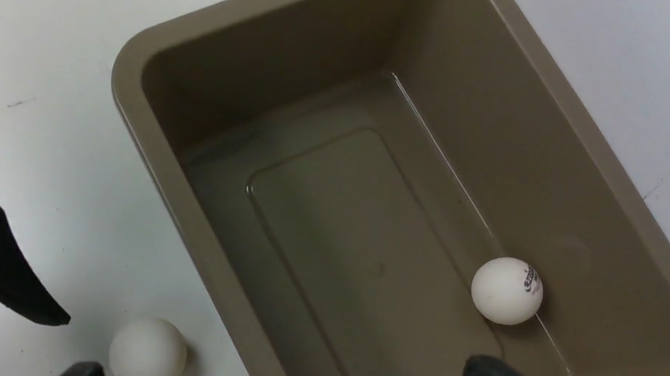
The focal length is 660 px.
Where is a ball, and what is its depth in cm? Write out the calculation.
Location: (506, 289)
Edges: (507, 258), (507, 324)
Apparent size = 324 - 258 = 66 px
Actual size ≈ 3.9 cm
Depth = focal length * actual size / apparent size = 660 * 3.9 / 66 = 39.0 cm
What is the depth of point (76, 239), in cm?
37.9
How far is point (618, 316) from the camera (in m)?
0.363
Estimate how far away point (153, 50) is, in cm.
32.4
